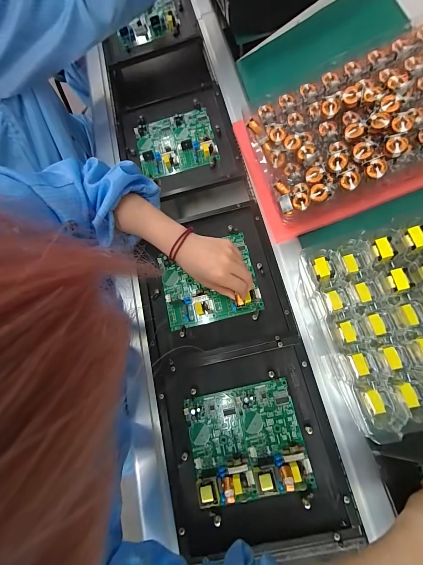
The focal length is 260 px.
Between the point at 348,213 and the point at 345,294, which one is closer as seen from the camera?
the point at 345,294

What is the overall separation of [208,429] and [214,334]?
13.4 cm

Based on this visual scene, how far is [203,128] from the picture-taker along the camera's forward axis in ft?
1.636

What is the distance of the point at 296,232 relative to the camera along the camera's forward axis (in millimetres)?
413

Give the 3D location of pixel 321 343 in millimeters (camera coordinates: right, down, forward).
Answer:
(156, 86, 368)

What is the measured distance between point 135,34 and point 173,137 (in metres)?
0.279

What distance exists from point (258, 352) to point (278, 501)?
0.186m

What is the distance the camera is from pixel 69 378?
36.6 cm

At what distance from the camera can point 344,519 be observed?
1.032 ft

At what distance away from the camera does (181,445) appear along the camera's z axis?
0.358m

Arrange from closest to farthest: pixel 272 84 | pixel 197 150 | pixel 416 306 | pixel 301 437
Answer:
pixel 416 306 → pixel 301 437 → pixel 197 150 → pixel 272 84

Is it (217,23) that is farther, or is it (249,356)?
(217,23)

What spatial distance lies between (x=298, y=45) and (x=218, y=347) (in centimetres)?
58.6

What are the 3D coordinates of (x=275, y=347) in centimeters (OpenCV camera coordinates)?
(9.4, 9.7, 38.3)

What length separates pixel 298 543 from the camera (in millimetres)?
308

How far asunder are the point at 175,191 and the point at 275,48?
35.6 centimetres

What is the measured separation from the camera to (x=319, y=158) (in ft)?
1.166

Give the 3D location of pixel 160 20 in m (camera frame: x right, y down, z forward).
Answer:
(-0.109, -0.554, 0.548)

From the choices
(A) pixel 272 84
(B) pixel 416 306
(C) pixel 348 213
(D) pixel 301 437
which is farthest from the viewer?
(A) pixel 272 84

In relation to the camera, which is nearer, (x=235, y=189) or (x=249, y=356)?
(x=249, y=356)

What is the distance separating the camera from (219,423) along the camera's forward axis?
0.368 m

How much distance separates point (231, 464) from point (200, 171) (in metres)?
0.473

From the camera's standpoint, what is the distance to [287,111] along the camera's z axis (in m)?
0.385
